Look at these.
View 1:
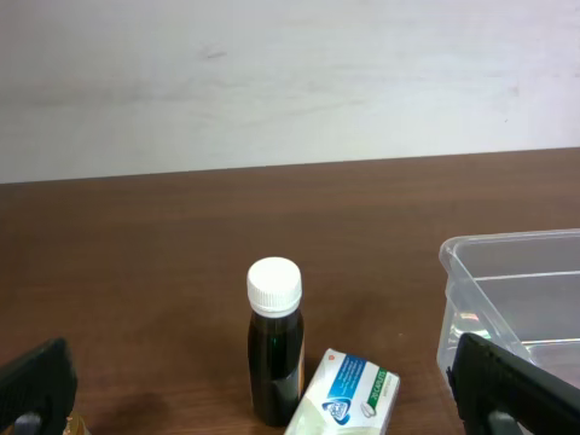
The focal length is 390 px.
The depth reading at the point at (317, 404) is 24 cm.
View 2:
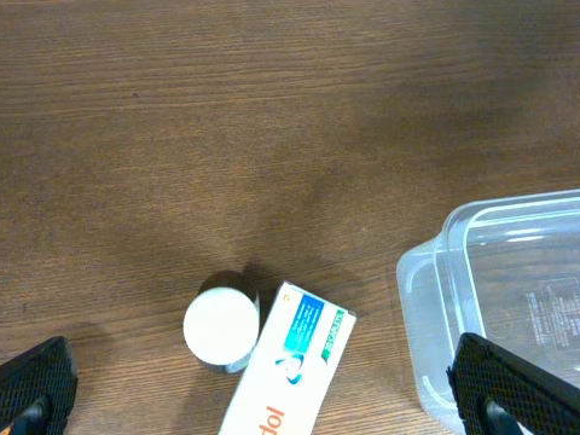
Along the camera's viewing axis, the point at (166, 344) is 25 cm out.
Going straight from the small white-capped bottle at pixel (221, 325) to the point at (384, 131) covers 21 cm.
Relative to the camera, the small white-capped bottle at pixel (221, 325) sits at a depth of 15 cm.
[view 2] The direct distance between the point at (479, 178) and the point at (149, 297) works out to 26 cm.
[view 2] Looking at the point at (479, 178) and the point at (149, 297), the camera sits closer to the point at (149, 297).
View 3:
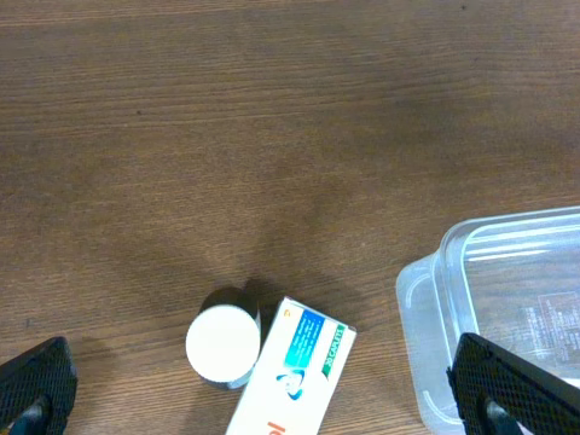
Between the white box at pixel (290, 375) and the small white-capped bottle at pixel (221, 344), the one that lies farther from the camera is the white box.
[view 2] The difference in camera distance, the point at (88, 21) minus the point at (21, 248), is 5 cm.
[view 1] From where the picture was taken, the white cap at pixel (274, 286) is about 21 cm away.
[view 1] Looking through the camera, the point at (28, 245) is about 44 cm away.
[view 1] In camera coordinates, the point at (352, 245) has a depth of 43 cm.
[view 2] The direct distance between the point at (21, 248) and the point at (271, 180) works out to 18 cm.
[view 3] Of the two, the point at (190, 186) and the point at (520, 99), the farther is the point at (520, 99).
